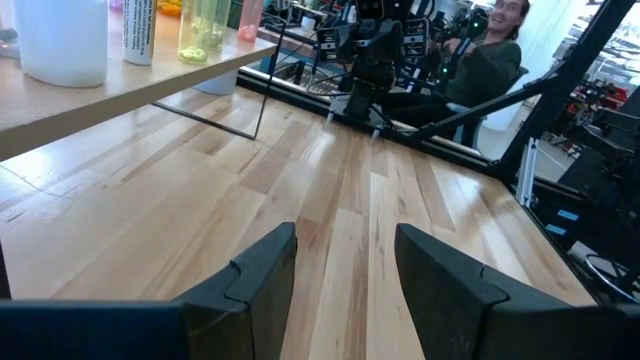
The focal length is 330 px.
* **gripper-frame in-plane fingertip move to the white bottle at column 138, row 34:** 4.9 inches to the left, 2.9 inches up.
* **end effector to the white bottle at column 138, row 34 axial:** 4.8 inches.
